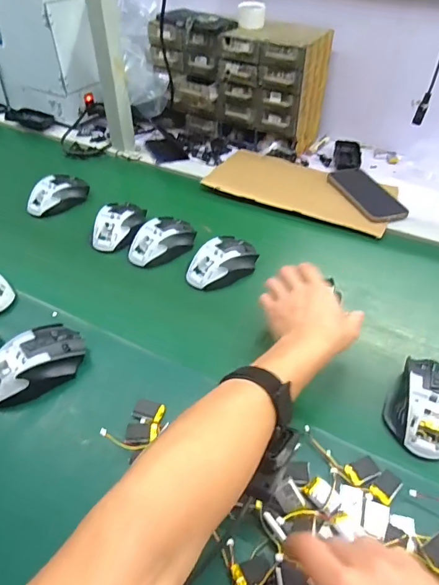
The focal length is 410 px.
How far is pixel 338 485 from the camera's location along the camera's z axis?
0.384 meters

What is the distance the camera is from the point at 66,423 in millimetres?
444

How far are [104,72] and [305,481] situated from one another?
0.782 metres

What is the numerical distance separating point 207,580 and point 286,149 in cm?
75.2

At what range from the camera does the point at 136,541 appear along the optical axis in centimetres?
20.7

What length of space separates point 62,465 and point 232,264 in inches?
13.13

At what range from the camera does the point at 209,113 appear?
0.901 metres

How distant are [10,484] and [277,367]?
0.934ft

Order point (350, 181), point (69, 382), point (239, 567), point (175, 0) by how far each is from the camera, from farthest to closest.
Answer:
point (175, 0) > point (350, 181) > point (69, 382) > point (239, 567)

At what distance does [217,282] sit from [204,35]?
0.525 m

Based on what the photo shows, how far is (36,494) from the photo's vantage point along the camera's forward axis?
1.295 ft

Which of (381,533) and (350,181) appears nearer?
(381,533)

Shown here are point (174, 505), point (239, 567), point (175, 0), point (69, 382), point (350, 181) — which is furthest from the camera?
point (175, 0)

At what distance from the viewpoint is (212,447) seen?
10.23 inches

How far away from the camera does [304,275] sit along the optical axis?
48.0 centimetres

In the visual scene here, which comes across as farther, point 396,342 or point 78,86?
point 78,86

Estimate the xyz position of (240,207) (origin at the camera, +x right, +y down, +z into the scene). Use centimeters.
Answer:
(3.8, -15.5, 74.3)

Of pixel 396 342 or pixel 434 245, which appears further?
pixel 434 245

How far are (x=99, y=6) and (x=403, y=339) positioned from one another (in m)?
0.735

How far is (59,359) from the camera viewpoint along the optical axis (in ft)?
1.552

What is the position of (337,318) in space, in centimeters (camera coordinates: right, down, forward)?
(12.2, 2.7, 42.5)

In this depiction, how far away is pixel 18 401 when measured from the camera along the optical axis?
1.479ft

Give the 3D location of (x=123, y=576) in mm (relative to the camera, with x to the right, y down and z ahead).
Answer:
(-46, 135, 195)
